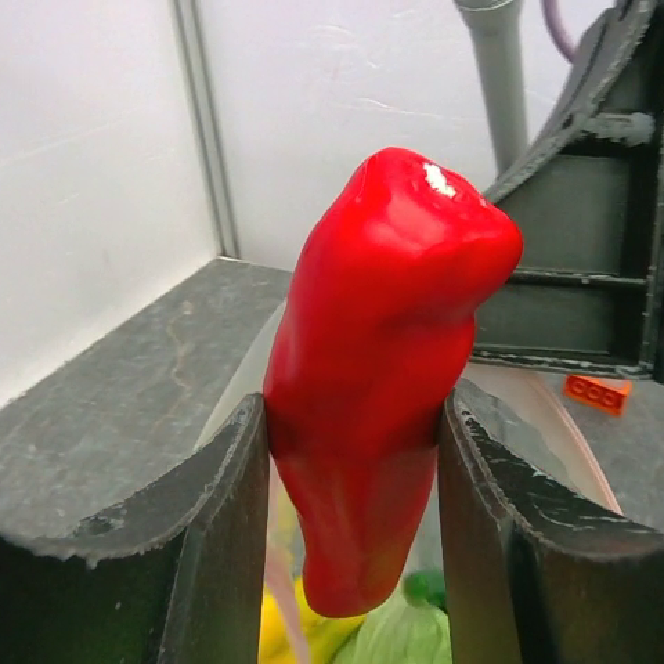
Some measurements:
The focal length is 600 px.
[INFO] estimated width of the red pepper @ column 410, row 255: 0.039 metres
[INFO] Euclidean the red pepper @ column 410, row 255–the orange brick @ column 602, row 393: 0.565 metres
